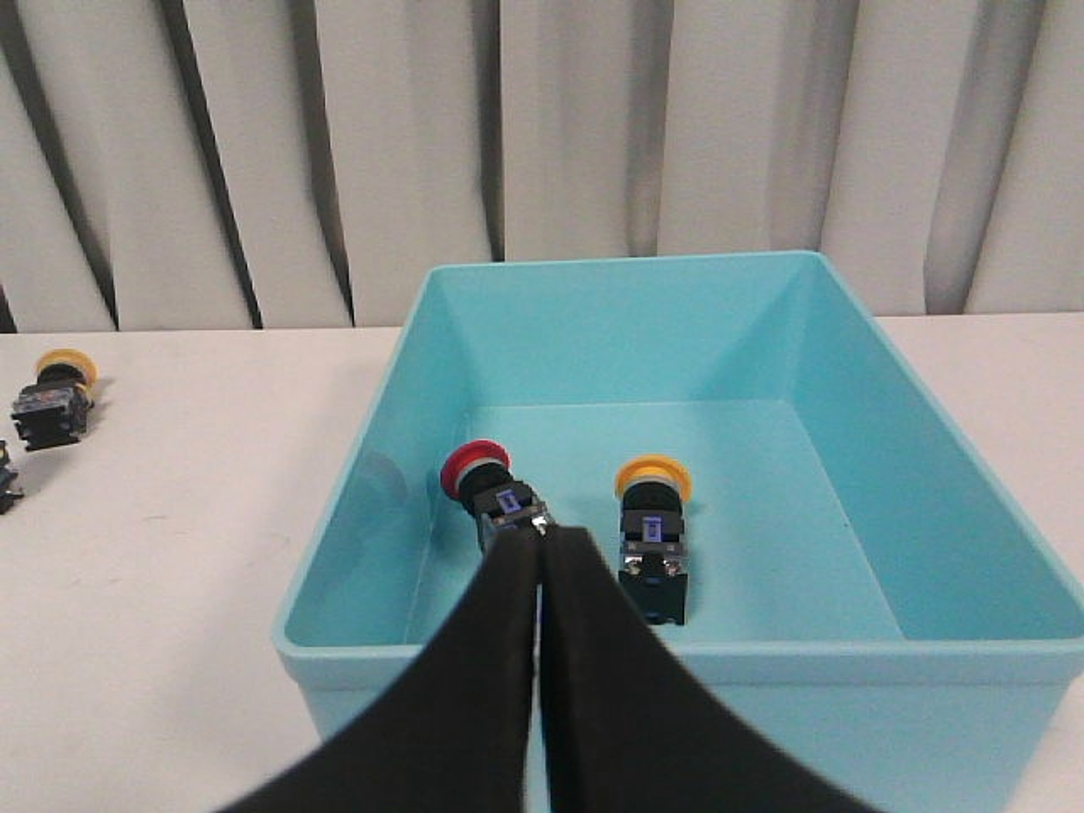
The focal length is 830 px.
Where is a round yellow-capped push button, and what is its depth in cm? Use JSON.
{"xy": [649, 466], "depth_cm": 41.9}
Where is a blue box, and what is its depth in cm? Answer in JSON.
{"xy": [886, 619], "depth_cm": 37.2}
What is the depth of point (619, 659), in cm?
7.9
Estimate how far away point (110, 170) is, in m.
0.63
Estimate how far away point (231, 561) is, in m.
0.45
